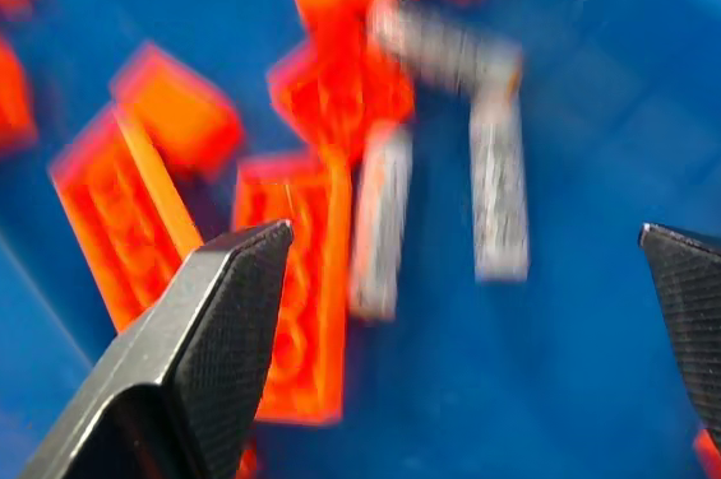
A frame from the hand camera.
The width across the battery at pixel (387, 161) works out to 1.4 cm.
Physically, the battery at pixel (387, 161) is about 5.8 cm in length.
